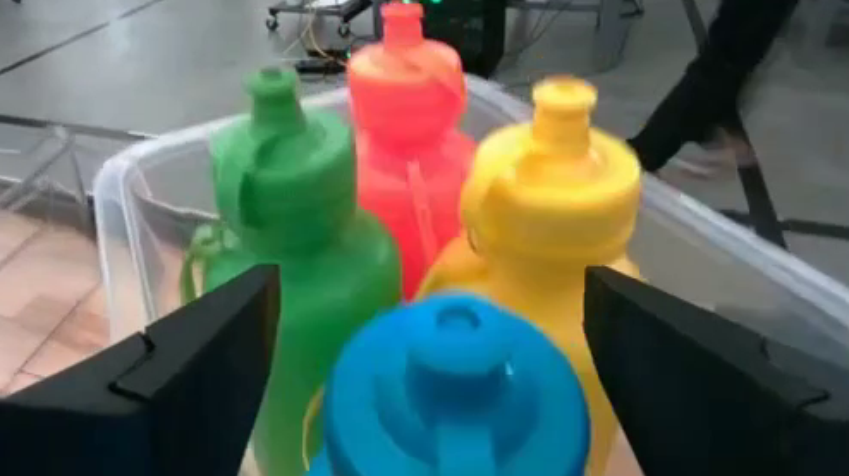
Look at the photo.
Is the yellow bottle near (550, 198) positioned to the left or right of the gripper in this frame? right
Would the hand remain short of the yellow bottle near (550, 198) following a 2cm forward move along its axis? yep
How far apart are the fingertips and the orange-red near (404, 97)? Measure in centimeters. ~10.8cm
